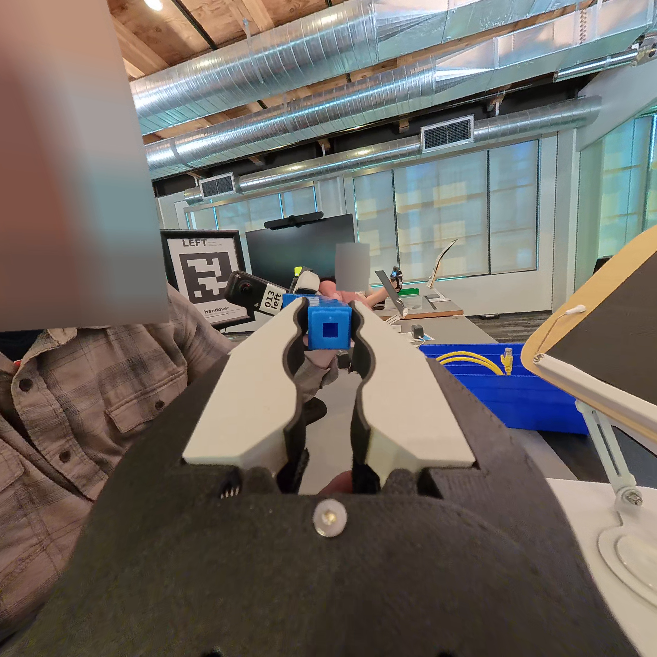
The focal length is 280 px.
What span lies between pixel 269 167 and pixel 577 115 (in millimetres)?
4517

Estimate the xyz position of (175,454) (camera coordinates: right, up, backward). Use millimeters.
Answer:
(-35, -29, -64)

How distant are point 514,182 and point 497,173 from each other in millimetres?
303

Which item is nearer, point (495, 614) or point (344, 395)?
point (495, 614)

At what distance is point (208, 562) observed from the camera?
4.4cm

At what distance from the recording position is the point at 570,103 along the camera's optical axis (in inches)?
139.77

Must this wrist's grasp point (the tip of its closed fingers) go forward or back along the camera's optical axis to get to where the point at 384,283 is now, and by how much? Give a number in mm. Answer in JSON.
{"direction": "forward", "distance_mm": 1534}

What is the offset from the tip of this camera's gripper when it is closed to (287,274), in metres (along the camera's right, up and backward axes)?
(-0.620, 0.801, -4.021)

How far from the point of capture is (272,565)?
44 mm

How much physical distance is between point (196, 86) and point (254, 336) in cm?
346.8

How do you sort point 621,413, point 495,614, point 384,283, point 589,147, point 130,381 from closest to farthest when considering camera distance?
point 495,614, point 621,413, point 130,381, point 384,283, point 589,147

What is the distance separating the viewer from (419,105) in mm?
2925

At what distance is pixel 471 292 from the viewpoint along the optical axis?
4.854 metres

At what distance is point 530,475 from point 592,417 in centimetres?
33.6

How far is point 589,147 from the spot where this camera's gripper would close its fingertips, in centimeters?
577.8

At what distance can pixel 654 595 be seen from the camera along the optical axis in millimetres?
226

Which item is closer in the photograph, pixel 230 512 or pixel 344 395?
pixel 230 512

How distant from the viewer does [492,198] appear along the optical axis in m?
4.580

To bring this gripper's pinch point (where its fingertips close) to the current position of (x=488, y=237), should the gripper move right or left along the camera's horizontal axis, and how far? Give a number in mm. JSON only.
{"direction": "right", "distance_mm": 2731}

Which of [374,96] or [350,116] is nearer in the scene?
[374,96]

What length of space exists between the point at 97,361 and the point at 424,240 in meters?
5.303

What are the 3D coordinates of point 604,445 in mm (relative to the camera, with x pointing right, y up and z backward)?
(298, -126, -297)

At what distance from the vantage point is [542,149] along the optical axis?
4240 millimetres

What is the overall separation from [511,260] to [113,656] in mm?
5731

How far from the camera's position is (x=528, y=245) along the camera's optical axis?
4576 mm

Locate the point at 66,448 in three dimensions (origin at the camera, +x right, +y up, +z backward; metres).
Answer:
(-0.286, -0.131, -0.301)

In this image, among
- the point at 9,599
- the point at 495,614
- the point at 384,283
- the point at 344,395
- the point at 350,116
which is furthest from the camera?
the point at 350,116
